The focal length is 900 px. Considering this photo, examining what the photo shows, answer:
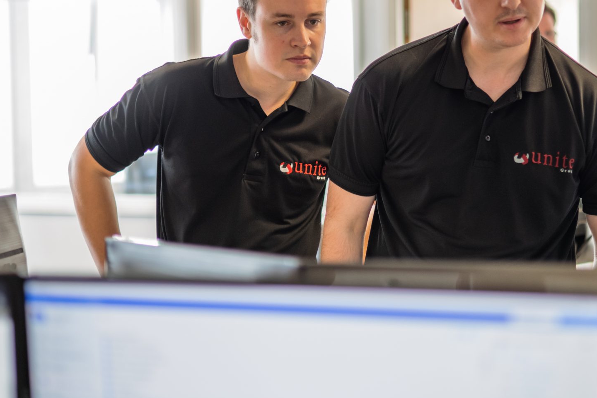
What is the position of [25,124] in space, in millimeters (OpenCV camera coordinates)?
(-1846, -507, 6255)

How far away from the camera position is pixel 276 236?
2.24 metres

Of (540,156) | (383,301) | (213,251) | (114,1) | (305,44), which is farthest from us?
(114,1)

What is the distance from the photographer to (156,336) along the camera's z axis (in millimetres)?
862

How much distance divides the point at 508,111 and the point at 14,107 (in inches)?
199

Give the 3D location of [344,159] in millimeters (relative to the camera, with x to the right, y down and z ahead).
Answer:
(99, -84, 1923)

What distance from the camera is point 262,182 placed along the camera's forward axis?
223cm

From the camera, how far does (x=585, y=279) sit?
781mm

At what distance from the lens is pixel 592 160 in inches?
72.0

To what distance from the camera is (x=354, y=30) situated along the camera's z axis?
5.05 metres

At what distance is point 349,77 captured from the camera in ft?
17.2

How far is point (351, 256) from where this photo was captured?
77.0 inches

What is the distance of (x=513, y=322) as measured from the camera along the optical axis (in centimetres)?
73

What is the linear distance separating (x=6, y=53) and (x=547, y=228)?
17.3ft

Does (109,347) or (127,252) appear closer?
(109,347)

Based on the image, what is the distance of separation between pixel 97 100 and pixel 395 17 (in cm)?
216

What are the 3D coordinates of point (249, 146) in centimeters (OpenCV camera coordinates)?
(-12, -13, 224)

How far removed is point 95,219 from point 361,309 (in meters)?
1.76

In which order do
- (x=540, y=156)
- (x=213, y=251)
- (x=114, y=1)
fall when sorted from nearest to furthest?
(x=213, y=251) < (x=540, y=156) < (x=114, y=1)

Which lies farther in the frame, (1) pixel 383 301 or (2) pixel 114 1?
(2) pixel 114 1

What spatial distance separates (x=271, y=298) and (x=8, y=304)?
0.89 feet

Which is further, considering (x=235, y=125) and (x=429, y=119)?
(x=235, y=125)

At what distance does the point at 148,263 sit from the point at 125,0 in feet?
16.6
